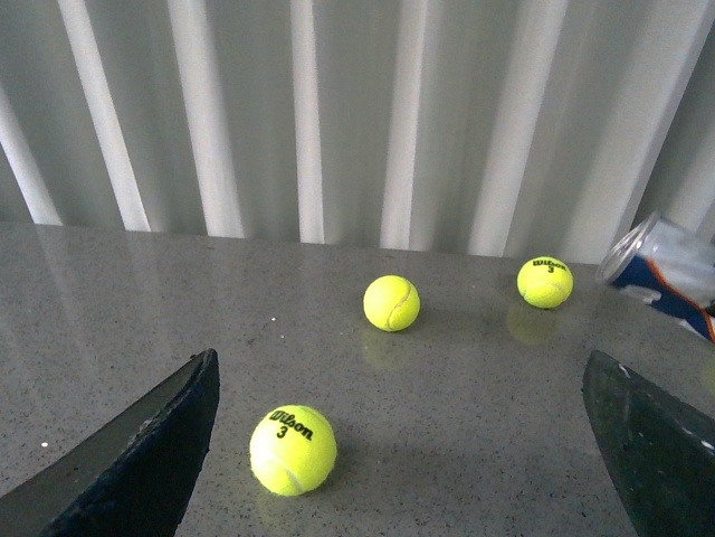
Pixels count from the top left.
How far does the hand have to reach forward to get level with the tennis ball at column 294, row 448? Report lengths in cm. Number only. 14.4
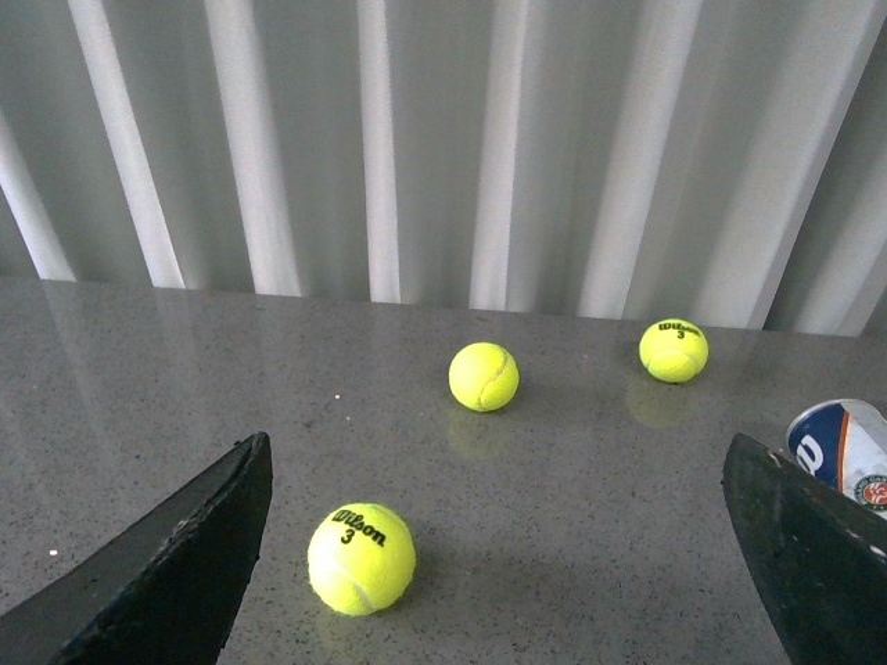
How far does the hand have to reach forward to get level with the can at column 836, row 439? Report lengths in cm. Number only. 24.9
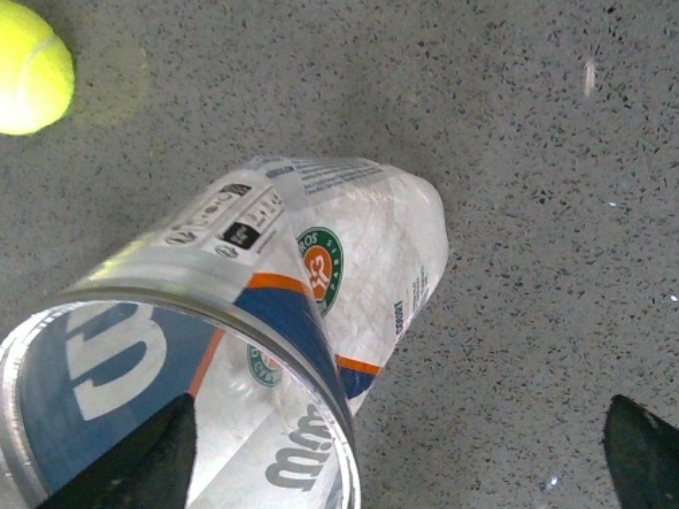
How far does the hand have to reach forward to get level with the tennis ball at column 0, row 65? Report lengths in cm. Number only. 22.7
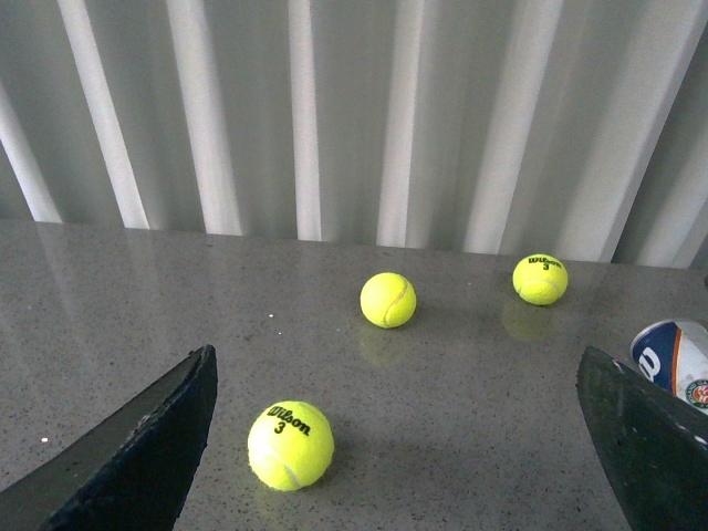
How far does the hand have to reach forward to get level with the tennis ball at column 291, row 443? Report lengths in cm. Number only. 14.4
